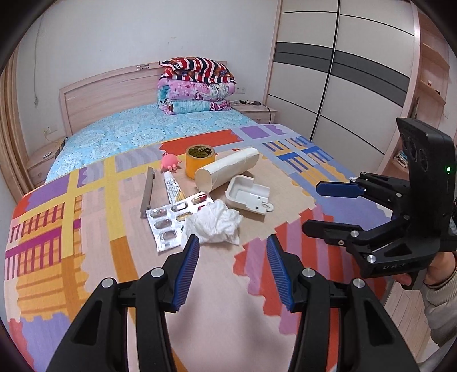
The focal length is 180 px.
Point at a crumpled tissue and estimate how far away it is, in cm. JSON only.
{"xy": [212, 224], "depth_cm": 18.7}
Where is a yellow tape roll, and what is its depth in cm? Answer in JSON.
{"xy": [200, 160], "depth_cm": 25.4}
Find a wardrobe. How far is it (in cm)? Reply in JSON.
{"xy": [342, 71], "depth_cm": 113.4}
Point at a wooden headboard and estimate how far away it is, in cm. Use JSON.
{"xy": [114, 91], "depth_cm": 116.0}
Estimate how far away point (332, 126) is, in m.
1.505
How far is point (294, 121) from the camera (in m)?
1.891
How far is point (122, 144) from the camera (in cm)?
86.2
